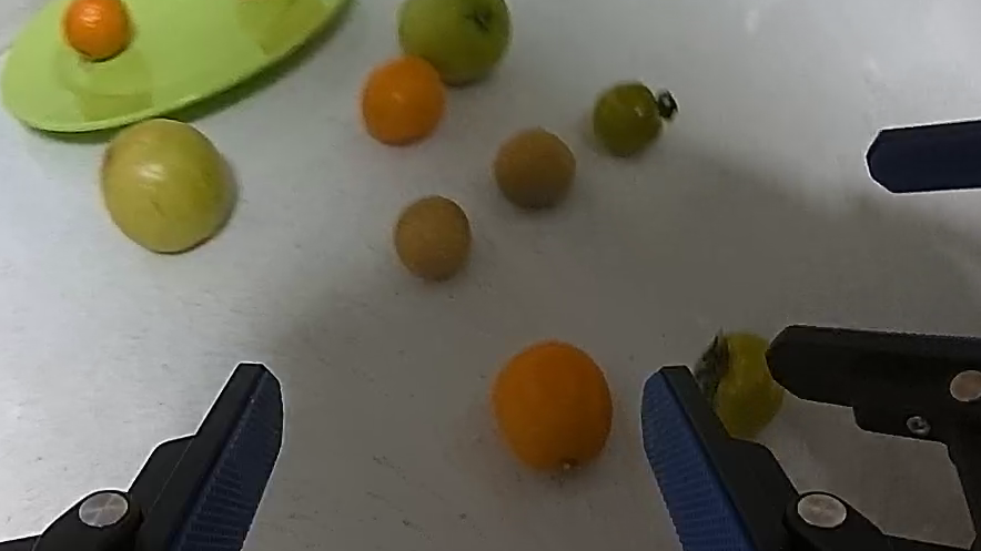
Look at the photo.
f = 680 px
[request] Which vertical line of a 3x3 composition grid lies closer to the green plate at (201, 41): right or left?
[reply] left
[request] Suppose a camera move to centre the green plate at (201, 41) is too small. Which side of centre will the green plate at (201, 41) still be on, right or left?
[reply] left
